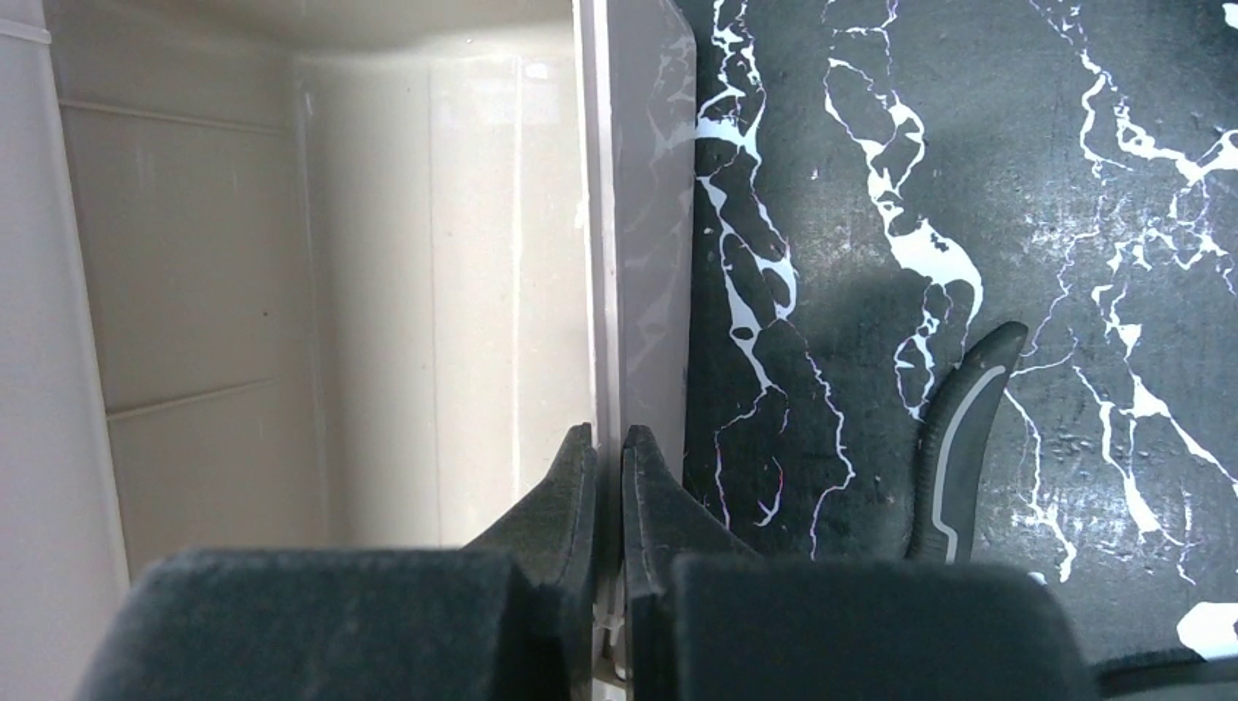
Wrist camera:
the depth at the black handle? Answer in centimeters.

18.8 centimeters

